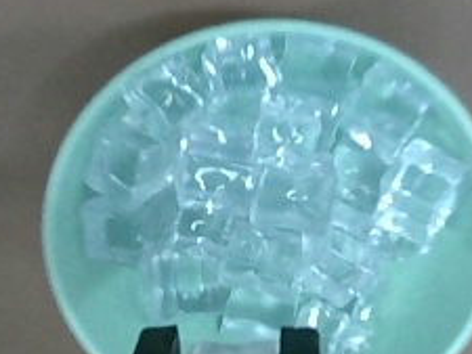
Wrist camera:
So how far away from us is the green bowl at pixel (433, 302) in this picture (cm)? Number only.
25.3
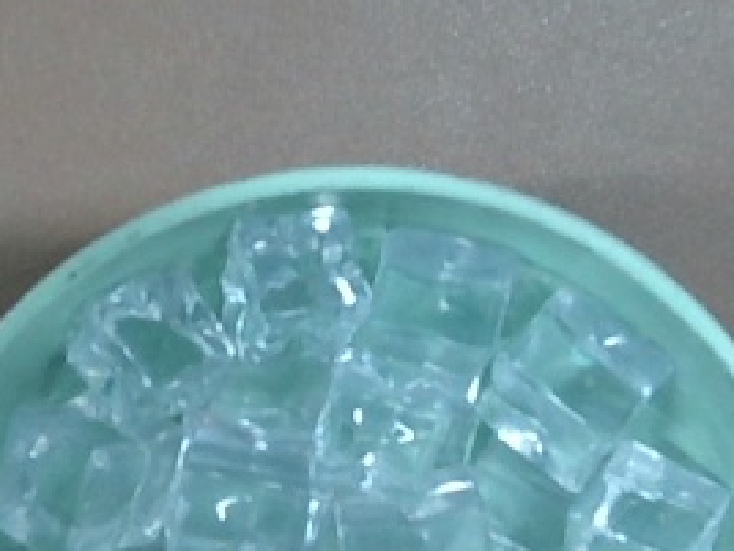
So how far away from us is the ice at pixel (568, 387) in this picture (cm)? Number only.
16.5
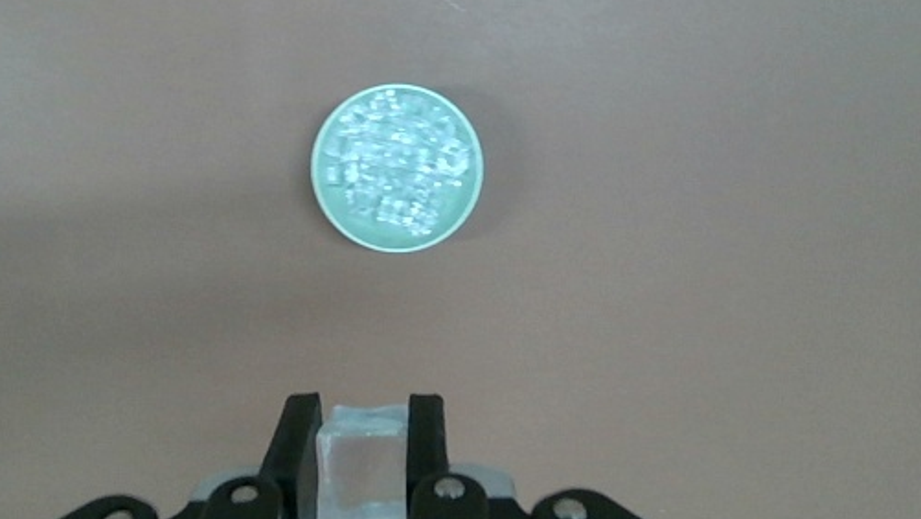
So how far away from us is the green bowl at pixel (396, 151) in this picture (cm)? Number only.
58.2
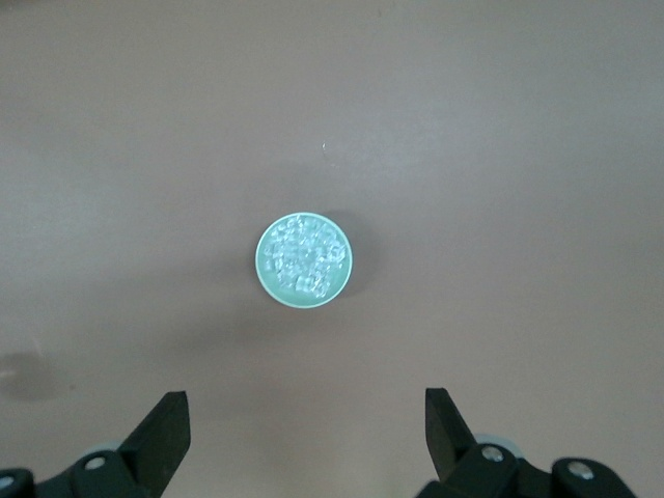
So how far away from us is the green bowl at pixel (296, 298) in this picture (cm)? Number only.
57.9
